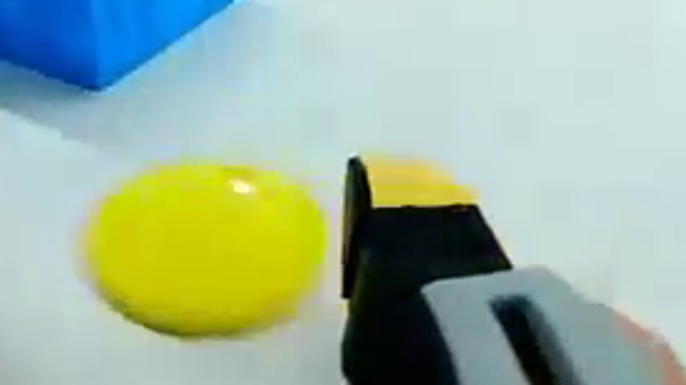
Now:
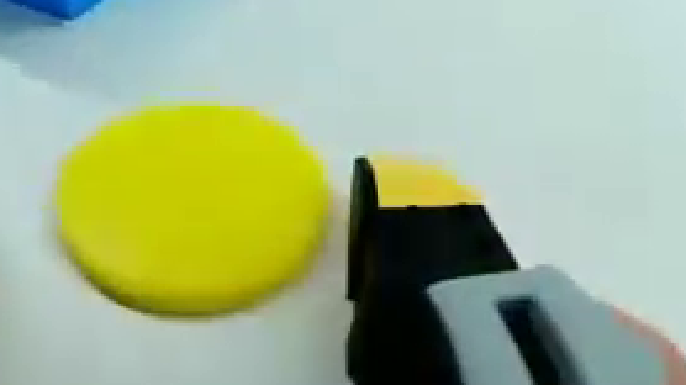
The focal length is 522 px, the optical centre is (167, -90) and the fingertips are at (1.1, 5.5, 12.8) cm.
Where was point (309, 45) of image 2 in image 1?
[319, 111]
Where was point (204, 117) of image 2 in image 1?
[223, 172]
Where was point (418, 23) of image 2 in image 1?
[419, 89]
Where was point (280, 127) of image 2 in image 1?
[292, 181]
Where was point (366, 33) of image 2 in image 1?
[371, 99]
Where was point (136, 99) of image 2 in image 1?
[161, 159]
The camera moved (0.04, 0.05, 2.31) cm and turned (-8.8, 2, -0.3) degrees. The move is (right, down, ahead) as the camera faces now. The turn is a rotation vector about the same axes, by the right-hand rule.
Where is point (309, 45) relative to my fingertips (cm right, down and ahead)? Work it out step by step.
Same point in image 1: (319, 111)
Lens distortion: too large to triangulate
Depth by eye: about 19.3 cm
Right of the camera: about 5.5 cm
Down from the camera: about 5.2 cm
Offset = (right, down, depth) - fingertips = (5.5, 5.2, 19.3) - (1.1, 5.5, 12.8) = (4.4, -0.3, 6.5) cm
Between the fingers? no
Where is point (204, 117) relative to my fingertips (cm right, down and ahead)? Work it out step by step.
Same point in image 1: (223, 172)
Lens distortion: too large to triangulate
Depth by eye: about 14.7 cm
Right of the camera: about 1.1 cm
Down from the camera: about 6.2 cm
Offset = (right, down, depth) - fingertips = (1.1, 6.2, 14.7) - (1.1, 5.5, 12.8) = (0.0, 0.7, 1.9) cm
Between the fingers? no
